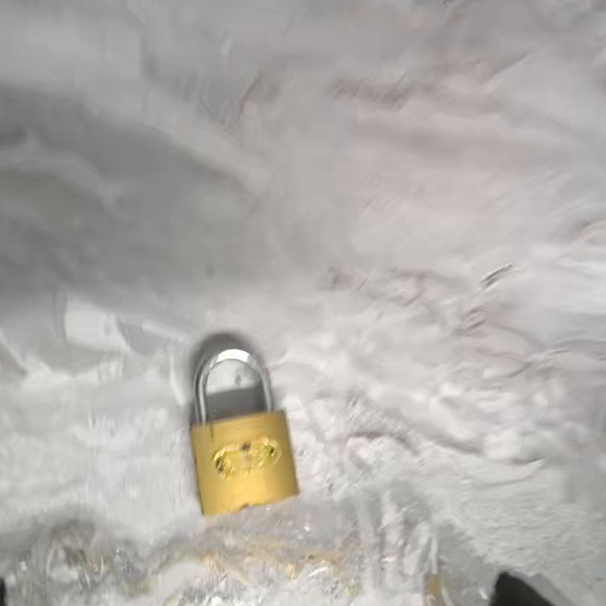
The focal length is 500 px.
Figure out the length of the brass padlock at (246, 473). I need it in centimetres.
Answer:
7.3 centimeters.
I'm curious how wide the brass padlock at (246, 473) is. I need it in centimetres.
Answer:
4.6 centimeters.
